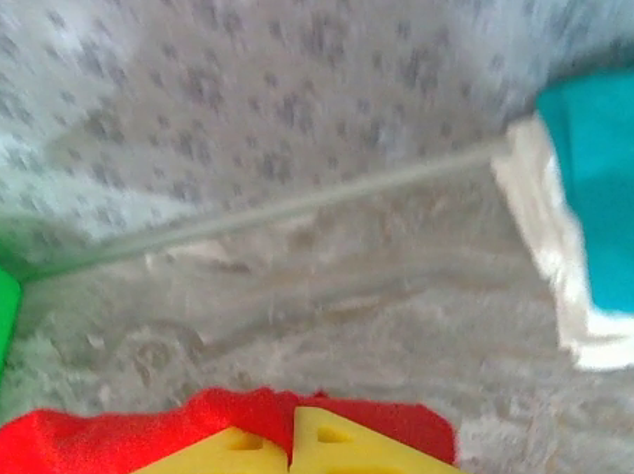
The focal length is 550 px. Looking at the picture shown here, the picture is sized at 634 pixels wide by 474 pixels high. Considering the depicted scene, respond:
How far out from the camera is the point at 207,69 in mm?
447

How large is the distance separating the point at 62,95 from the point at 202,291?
23.9 cm

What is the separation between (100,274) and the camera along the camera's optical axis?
66.9cm

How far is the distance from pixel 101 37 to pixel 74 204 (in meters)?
0.27

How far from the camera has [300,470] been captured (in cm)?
7.1

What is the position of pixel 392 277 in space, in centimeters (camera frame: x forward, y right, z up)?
(49.4, 6.7, -3.6)

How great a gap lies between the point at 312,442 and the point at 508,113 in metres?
0.48

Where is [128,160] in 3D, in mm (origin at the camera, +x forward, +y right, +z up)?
(555, -196, 80)

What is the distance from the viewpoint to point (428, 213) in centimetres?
50.8

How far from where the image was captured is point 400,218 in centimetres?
51.8

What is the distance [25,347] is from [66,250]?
0.14 metres

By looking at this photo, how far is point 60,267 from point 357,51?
50.3 cm

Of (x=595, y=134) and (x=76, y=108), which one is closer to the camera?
(x=595, y=134)

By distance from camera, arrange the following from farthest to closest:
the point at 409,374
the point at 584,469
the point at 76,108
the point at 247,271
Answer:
the point at 247,271, the point at 76,108, the point at 409,374, the point at 584,469

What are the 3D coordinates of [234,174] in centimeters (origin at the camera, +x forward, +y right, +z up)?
(57.7, -8.8, 6.7)

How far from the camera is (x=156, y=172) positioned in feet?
1.88

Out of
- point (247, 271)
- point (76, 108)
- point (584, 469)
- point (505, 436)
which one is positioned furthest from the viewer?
point (247, 271)

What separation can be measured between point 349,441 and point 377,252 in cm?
43.6

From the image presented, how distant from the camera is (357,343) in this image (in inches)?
18.94

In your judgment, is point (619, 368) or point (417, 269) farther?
point (417, 269)

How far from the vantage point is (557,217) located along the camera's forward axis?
42.3 cm

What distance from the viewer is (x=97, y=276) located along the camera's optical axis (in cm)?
66.9
